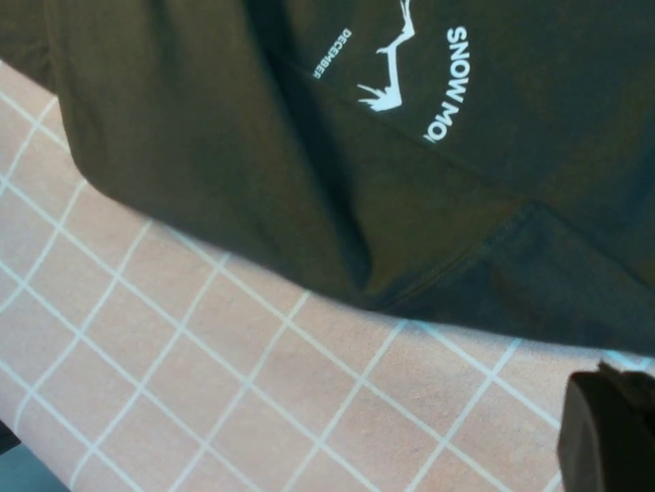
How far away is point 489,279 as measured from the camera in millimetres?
268

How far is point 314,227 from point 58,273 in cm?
16.1

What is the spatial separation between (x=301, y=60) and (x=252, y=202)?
76 mm

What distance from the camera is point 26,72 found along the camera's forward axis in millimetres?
379

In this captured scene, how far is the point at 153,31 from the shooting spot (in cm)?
34.5

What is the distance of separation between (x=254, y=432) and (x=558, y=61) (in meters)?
0.23

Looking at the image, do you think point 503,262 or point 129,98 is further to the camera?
point 129,98

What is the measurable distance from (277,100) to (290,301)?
101 millimetres

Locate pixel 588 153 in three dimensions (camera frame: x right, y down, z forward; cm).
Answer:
(11.5, -4.1, 26.6)

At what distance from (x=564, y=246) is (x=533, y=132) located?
0.06 m

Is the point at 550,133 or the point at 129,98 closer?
the point at 550,133

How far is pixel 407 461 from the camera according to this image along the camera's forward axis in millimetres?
291

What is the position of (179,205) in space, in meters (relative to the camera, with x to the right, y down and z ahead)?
(-0.077, -0.021, 0.335)

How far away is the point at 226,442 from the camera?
0.33 m

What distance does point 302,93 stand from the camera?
31.6 cm

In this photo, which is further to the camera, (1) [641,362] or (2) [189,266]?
(2) [189,266]

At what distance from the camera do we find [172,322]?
340 millimetres

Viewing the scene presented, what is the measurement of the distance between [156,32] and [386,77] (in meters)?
0.13

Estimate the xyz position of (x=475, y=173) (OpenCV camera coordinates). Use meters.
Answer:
(0.068, -0.033, 0.282)

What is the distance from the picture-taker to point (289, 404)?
31.4cm

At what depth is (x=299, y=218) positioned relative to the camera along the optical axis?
30.6cm
